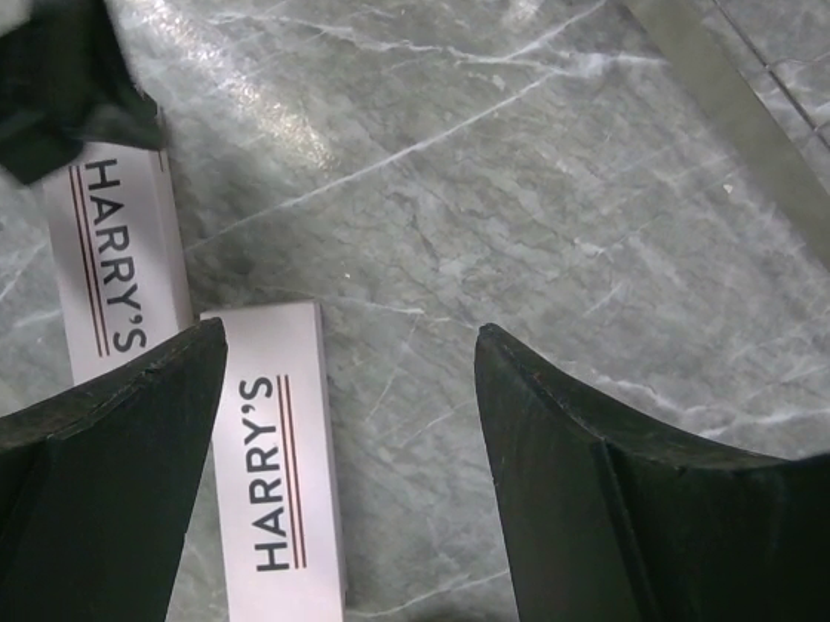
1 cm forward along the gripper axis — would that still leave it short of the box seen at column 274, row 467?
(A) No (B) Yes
B

